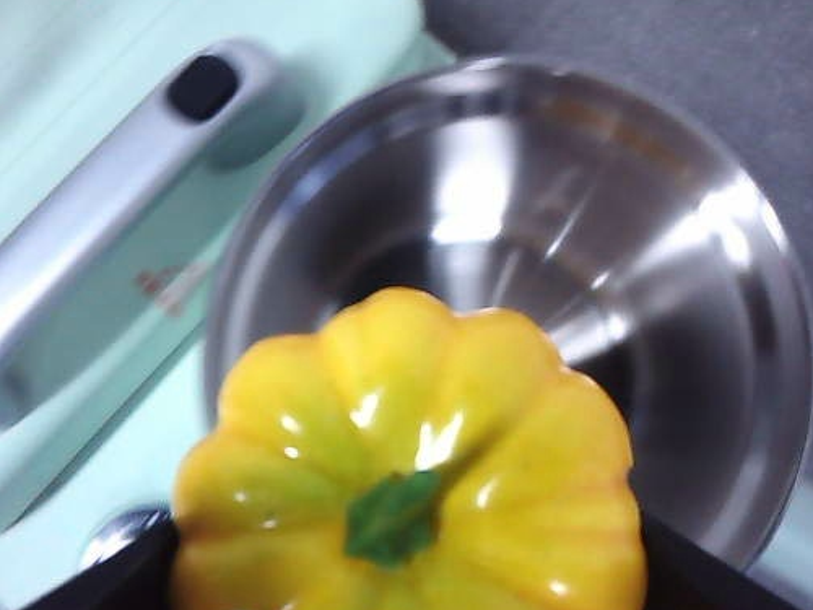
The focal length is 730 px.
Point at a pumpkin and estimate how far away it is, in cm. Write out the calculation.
Location: (415, 540)
Opposite edges: (178, 523), (638, 523)
Size in the image = 638 - 178 = 460 px
Physical size ≈ 7.1 cm
Depth = focal length * physical size / size in the image = 730 * 7.1 / 460 = 11.3 cm
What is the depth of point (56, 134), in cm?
24.5
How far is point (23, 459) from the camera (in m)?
0.24
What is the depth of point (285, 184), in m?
0.19
